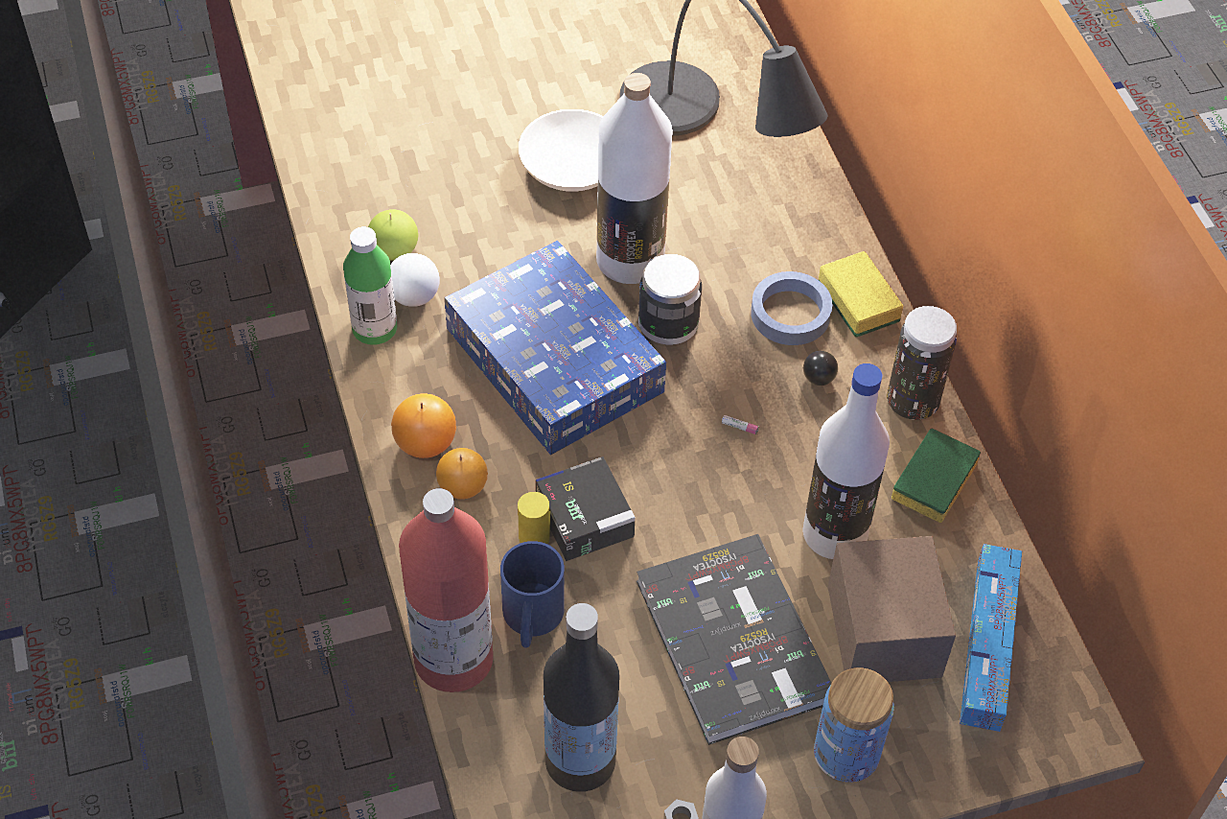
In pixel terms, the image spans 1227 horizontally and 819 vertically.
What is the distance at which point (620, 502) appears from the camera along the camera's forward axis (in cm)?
221.2

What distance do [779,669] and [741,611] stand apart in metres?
0.08

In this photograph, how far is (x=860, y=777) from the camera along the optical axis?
80.49 inches

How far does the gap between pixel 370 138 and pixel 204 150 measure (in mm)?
1368

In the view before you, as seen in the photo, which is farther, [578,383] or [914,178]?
[914,178]

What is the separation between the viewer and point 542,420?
2267 mm

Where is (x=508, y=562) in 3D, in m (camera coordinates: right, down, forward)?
(-0.116, 0.169, 2.127)

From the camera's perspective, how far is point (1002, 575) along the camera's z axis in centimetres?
216.6

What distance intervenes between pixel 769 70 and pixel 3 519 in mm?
1727

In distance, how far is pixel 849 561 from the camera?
2110mm

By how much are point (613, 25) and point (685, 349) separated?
1.940 feet

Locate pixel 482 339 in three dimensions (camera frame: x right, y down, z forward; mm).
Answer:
(-158, -85, 2325)

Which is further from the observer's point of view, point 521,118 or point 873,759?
point 521,118

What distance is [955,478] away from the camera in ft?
7.42

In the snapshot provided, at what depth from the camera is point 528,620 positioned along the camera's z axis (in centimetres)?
208.1

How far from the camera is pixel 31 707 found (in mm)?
3130

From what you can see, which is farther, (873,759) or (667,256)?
(667,256)

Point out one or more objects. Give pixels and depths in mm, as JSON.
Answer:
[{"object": "bottle", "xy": [633, 182], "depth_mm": 2310}, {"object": "box", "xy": [991, 638], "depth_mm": 2119}]
